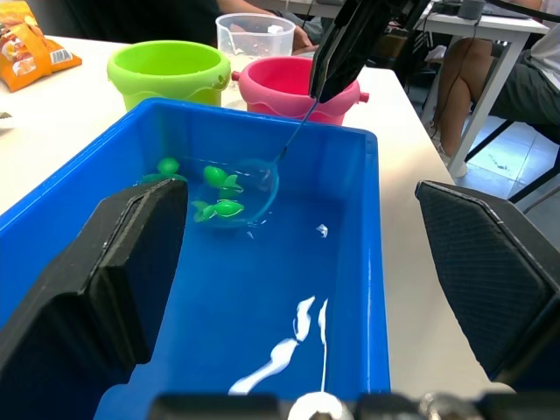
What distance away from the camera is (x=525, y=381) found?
0.062 m

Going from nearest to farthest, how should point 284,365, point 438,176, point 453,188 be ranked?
point 453,188
point 284,365
point 438,176

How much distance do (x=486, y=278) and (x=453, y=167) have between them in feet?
4.759

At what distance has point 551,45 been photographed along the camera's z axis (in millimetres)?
1091

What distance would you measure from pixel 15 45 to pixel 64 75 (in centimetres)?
6.7

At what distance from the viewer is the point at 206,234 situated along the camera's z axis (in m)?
0.253

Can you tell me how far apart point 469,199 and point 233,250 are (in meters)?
0.184

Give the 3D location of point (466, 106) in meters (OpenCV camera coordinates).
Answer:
(0.709, -0.385, 1.285)

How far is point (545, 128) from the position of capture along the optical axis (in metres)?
1.224

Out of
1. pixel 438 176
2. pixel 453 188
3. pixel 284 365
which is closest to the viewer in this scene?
pixel 453 188

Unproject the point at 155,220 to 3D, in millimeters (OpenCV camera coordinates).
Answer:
(-25, 2, 70)

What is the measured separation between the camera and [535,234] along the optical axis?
0.064 m

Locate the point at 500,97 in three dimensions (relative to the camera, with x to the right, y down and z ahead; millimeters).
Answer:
(785, -393, 1205)

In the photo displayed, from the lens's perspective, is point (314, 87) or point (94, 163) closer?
point (94, 163)

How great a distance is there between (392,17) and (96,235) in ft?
0.729

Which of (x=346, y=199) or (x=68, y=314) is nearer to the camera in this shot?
(x=68, y=314)

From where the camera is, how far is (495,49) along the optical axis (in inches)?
46.23

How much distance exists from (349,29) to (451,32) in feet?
3.354

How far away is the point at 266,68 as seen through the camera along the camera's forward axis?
0.336 metres

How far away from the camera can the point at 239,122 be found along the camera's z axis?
0.883ft

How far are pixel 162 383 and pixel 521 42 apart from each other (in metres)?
1.312

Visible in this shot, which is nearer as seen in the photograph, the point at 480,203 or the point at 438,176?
the point at 480,203

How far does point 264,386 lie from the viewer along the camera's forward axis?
0.173m
